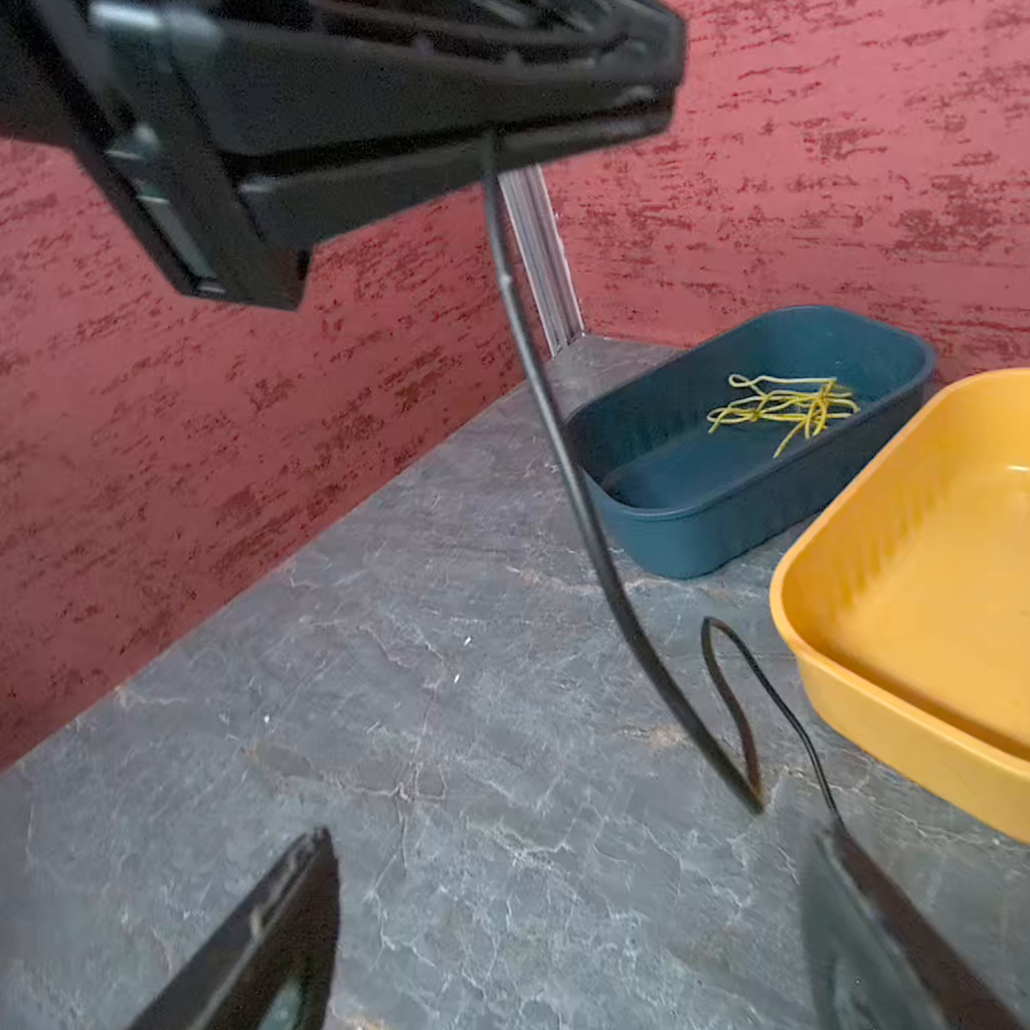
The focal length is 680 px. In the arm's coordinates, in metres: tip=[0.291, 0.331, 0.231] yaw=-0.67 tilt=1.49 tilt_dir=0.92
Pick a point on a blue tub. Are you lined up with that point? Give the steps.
Blue tub: at (714, 505)
Where the gripper would land if it went straight down: below the picture
Error right in the picture ~ 0.054 m
Error up in the picture ~ 0.278 m
Picture right, in the arm's axes = (cos(yaw), sin(yaw)) = (cos(-0.67), sin(-0.67)) = (0.784, -0.621)
Picture up, in the arm's axes = (-sin(yaw), cos(yaw)) = (0.621, 0.784)
Move = error right * picture right + error up * picture up = 0.054 * (0.784, -0.621) + 0.278 * (0.621, 0.784) = (0.215, 0.184) m
New position = tip + move = (0.291, 0.331) + (0.215, 0.184) = (0.506, 0.515) m
Distance to move = sqrt(0.215**2 + 0.184**2) = 0.283 m
Lined up (within 0.02 m)? 0.283 >= 0.02, so no
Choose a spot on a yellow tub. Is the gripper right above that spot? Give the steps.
Yellow tub: at (1029, 592)
Where the gripper would land if it went straight down: below the picture
Error right in the picture ~ 0.199 m
Error up in the picture ~ 0.220 m
Picture right, in the arm's axes = (cos(yaw), sin(yaw)) = (cos(-0.67), sin(-0.67)) = (0.784, -0.621)
Picture up, in the arm's axes = (-sin(yaw), cos(yaw)) = (0.621, 0.784)
Move = error right * picture right + error up * picture up = 0.199 * (0.784, -0.621) + 0.220 * (0.621, 0.784) = (0.293, 0.049) m
New position = tip + move = (0.291, 0.331) + (0.293, 0.049) = (0.584, 0.380) m
Distance to move = sqrt(0.293**2 + 0.049**2) = 0.297 m
Lined up (within 0.02 m)? 0.297 >= 0.02, so no
